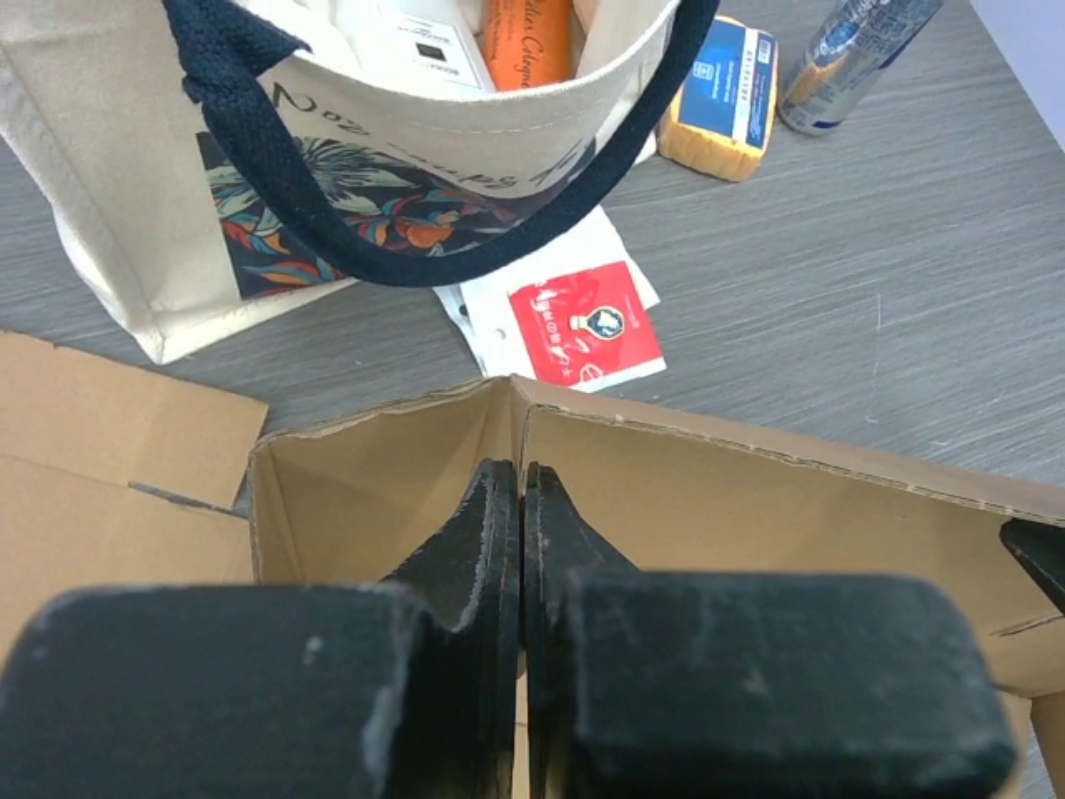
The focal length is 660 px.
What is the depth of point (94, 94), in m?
0.196
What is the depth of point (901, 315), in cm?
44.2
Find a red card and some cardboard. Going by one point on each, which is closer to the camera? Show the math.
Red card: pixel (586, 328), depth ~ 38.7 cm
Cardboard: pixel (123, 458), depth ~ 32.7 cm
Compare the depths: 32.7 < 38.7
Closer: cardboard
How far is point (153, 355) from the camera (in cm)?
34.3
